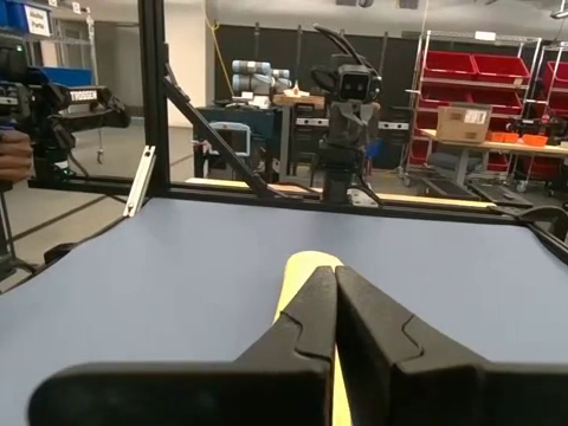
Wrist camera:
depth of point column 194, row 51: 462.9 cm
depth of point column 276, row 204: 75.9 cm
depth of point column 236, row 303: 43.2 cm
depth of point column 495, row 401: 3.4 cm
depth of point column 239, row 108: 272.0 cm
